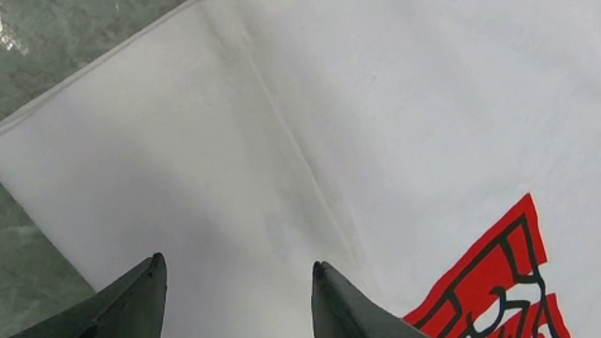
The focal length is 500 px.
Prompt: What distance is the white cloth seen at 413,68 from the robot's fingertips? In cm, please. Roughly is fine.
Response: 18 centimetres

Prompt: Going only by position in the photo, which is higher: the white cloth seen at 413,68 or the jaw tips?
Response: the white cloth seen at 413,68

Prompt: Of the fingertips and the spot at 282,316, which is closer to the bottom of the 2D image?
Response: the spot at 282,316

